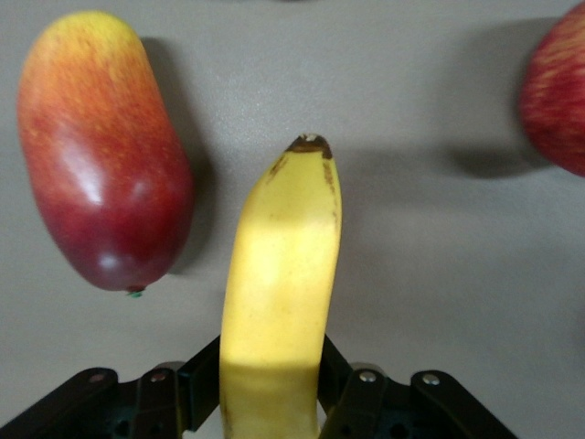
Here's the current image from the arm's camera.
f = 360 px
Q: Work out which of point x=374, y=165 and point x=340, y=386 is closer to the camera.
A: point x=340, y=386
Q: Between point x=547, y=85 and point x=135, y=290, which is nearer the lens?
A: point x=547, y=85
Q: Which is further off, point x=97, y=168 or point x=29, y=262?
A: point x=29, y=262
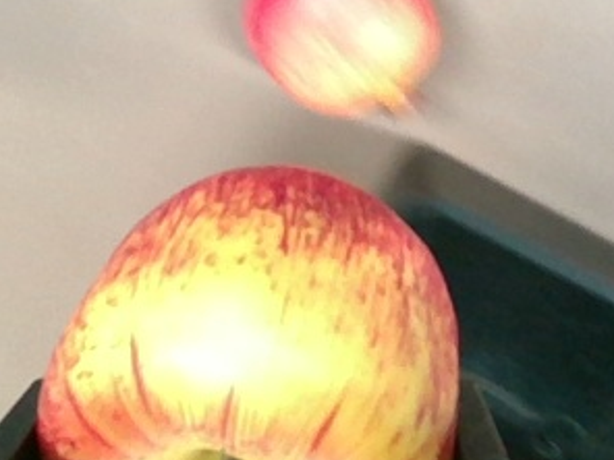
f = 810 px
Q: Work out which of point x=21, y=46 and point x=129, y=311 is closer to the camera.
A: point x=129, y=311
Q: Between point x=115, y=15 and point x=179, y=413, which is nearer the lens?
A: point x=179, y=413
Q: Which is further off, point x=559, y=156 or point x=573, y=436?
A: point x=573, y=436
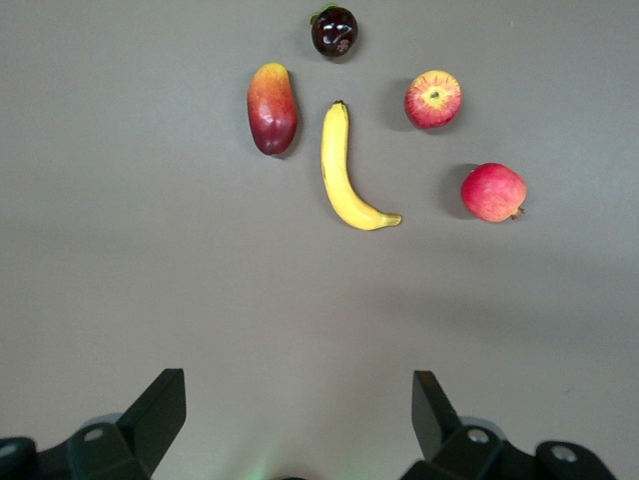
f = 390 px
Q: Which is further off, point x=168, y=397 or point x=171, y=326?
A: point x=171, y=326
